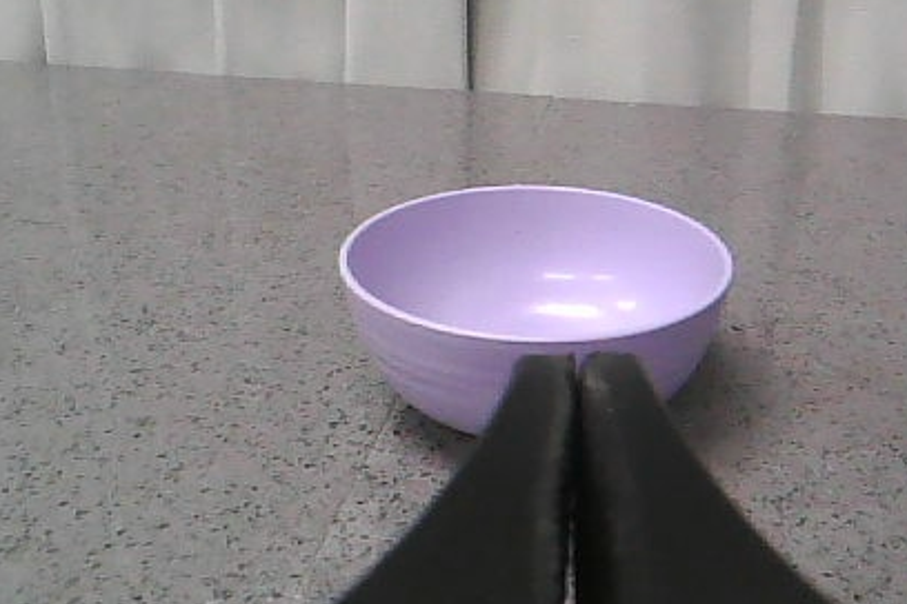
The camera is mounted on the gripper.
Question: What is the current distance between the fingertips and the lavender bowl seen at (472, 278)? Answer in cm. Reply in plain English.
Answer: Straight-line range from the fingertips to the lavender bowl seen at (472, 278): 31 cm.

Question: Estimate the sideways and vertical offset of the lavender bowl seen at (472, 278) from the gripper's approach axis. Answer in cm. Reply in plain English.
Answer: In gripper coordinates, pointing the fingers straight at the lavender bowl seen at (472, 278) calls for a shift of 4 cm left and 12 cm down.

